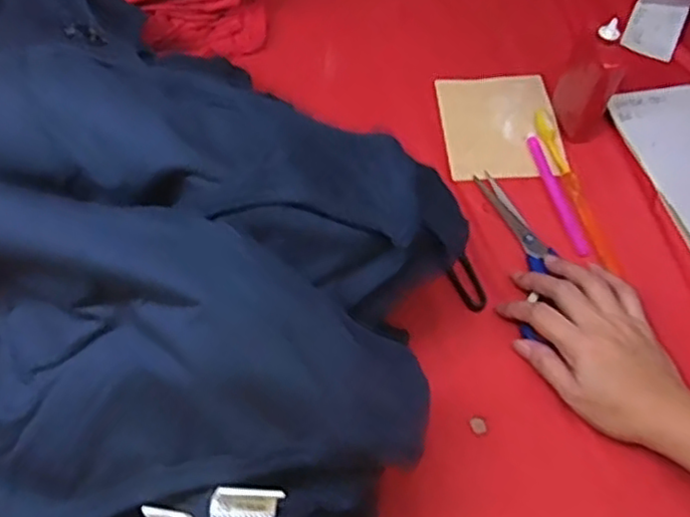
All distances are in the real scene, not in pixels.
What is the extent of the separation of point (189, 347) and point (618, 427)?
1.033 feet

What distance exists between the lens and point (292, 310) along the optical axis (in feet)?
1.200

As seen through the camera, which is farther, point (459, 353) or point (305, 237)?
point (459, 353)

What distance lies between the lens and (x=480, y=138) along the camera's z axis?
0.658m

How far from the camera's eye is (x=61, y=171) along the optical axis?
1.232 ft

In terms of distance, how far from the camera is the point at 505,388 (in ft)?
1.754

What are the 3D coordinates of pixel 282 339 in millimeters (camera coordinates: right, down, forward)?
(-33, 42, 354)

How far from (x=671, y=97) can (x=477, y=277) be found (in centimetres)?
27.5

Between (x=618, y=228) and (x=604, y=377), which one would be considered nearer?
(x=604, y=377)

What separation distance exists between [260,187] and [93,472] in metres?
0.183

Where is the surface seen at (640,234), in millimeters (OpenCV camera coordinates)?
(248, -22, 605)

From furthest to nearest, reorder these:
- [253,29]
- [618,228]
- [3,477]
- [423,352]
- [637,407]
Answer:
[253,29] → [618,228] → [423,352] → [637,407] → [3,477]

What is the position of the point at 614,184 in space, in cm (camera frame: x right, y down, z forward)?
(23.8, -6.8, 63.1)

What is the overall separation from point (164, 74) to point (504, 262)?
316mm

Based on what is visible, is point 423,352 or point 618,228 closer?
point 423,352

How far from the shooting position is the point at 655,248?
59.5cm

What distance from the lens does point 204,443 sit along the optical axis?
351mm

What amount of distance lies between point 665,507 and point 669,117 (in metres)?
0.353

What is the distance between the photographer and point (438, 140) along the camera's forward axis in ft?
2.137

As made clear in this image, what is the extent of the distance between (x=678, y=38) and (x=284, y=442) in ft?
2.038

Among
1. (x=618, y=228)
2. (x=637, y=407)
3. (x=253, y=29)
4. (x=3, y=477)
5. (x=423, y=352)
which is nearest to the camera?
(x=3, y=477)

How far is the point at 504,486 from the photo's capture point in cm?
50.2

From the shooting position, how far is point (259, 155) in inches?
16.72
